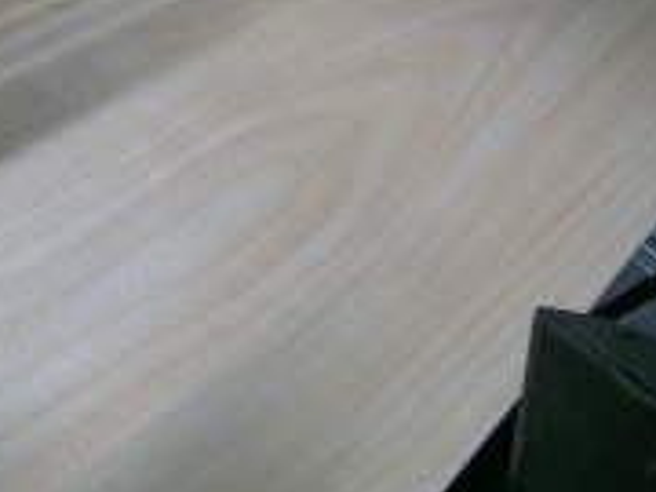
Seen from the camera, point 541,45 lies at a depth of 228 millimeters.
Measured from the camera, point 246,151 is 162 millimeters away.
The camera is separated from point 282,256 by 152 millimeters.
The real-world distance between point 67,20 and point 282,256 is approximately 67 millimeters.
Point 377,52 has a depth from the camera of 197 millimeters.
